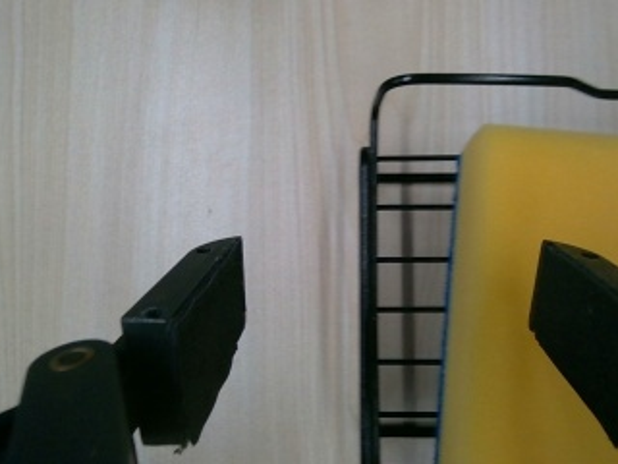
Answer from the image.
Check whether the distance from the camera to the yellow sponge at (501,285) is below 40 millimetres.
no
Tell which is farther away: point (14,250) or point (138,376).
The farther one is point (14,250).
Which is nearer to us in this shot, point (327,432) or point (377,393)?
Point (377,393) is closest.
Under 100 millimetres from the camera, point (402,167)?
no
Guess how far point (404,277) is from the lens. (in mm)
Estimated at 176 millimetres.
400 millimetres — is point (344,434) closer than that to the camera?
yes
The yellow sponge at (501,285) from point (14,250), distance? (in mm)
Best guess: 200 millimetres.
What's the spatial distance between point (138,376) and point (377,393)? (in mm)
I'd say 87 millimetres.
